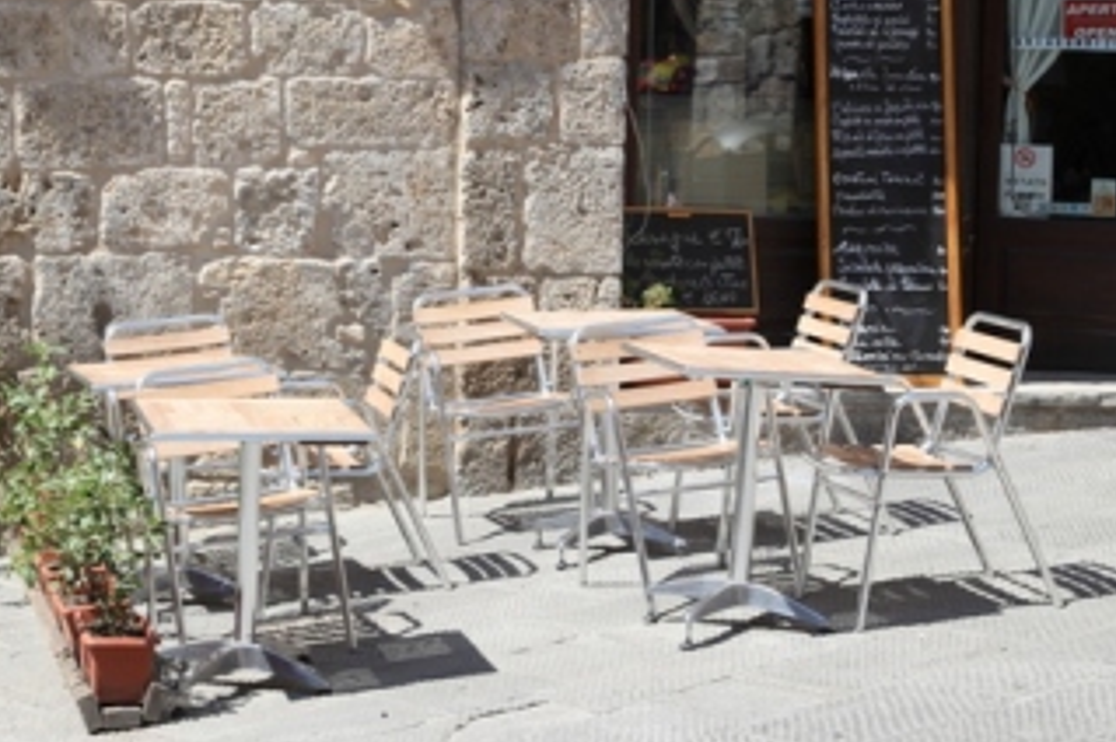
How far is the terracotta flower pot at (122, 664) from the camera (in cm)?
537.1
